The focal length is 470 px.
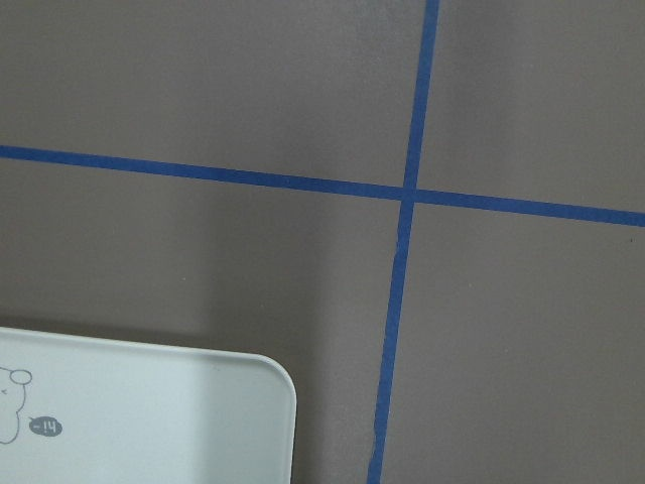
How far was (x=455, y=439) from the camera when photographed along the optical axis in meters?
0.354

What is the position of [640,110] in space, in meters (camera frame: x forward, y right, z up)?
(0.337, 0.231, 0.095)

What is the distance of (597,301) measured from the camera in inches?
13.51

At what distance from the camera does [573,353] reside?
345 millimetres

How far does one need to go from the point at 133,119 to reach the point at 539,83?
0.311m

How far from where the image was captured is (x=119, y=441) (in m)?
0.372

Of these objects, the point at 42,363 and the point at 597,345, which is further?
the point at 42,363

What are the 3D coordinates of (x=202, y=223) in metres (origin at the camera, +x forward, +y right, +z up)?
(0.365, -0.095, 0.013)

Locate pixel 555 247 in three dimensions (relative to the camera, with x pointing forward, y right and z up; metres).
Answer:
(0.344, 0.173, -0.005)

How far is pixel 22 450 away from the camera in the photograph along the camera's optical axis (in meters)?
0.380

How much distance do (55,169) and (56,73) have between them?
0.078 meters

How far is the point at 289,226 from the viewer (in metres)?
0.360

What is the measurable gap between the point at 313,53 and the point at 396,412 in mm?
282

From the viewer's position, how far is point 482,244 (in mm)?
349

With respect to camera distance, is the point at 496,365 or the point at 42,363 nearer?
the point at 496,365

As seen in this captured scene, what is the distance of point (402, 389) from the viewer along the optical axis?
356 mm

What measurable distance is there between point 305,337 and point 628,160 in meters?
0.272

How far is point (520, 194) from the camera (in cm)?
34.5

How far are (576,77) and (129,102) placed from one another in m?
0.341

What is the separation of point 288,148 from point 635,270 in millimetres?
273

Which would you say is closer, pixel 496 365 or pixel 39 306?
pixel 496 365
